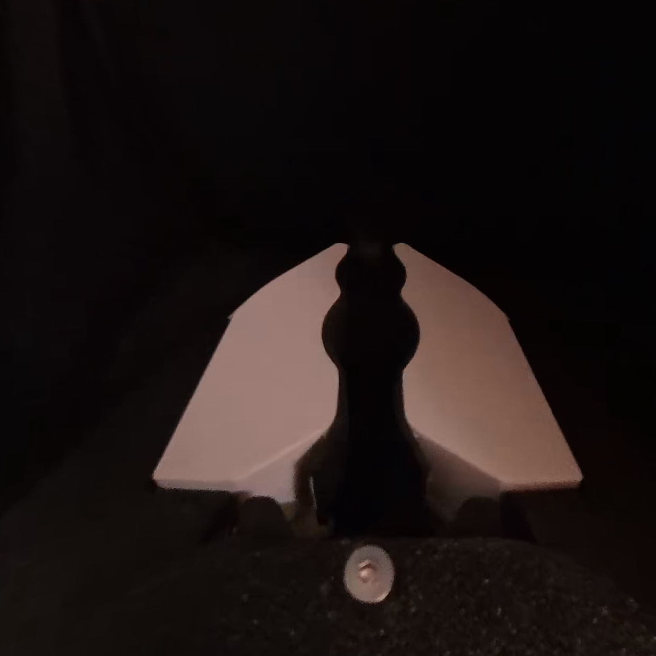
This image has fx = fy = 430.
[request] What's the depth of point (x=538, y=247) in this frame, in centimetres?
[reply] 12.2cm
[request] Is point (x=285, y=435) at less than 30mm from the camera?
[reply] No
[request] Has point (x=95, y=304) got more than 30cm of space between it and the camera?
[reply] No
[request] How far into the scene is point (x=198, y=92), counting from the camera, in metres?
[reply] 0.115m
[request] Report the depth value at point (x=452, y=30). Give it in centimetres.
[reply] 9.8cm
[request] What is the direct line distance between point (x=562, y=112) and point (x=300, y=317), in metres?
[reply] 0.088m
